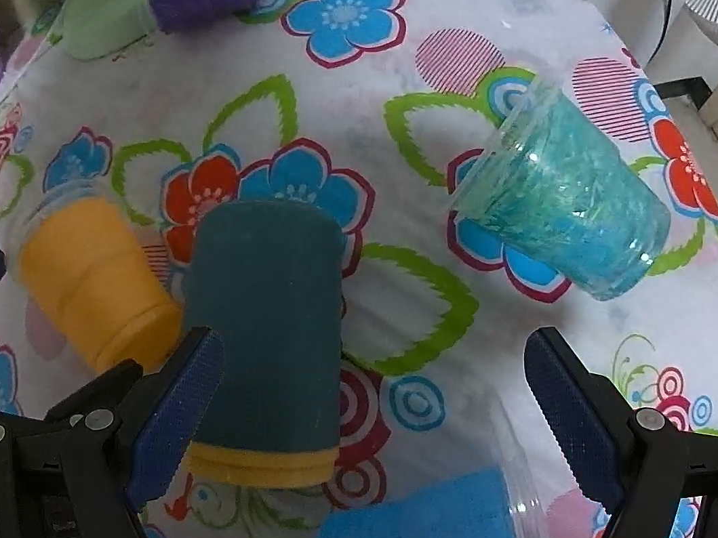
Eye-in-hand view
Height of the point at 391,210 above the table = 0.0 cm
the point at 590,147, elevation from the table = 6.3 cm
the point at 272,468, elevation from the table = 5.3 cm
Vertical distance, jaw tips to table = 5.7 cm
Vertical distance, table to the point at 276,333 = 5.1 cm
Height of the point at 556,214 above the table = 5.4 cm
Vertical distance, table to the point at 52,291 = 5.9 cm
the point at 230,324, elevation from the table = 5.3 cm
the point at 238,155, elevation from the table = 0.0 cm
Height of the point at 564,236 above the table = 4.8 cm
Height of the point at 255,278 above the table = 5.2 cm
